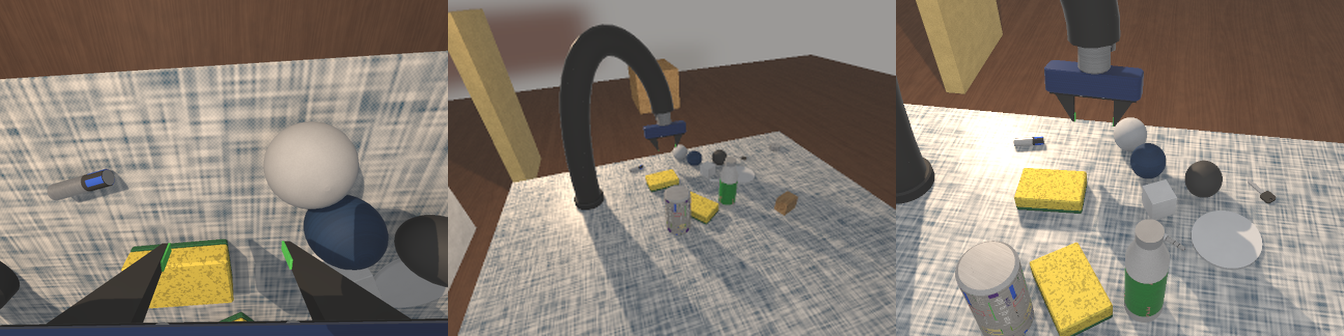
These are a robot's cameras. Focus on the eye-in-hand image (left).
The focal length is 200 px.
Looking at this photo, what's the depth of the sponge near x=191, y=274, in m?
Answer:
roughly 0.180 m
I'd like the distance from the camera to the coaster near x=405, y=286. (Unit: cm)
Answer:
roughly 22.9 cm
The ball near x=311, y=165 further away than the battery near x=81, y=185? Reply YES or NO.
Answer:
NO
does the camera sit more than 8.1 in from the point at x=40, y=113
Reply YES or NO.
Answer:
NO
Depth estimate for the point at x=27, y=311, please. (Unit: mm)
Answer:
roughly 254 mm
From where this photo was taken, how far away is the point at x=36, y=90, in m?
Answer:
roughly 0.134 m
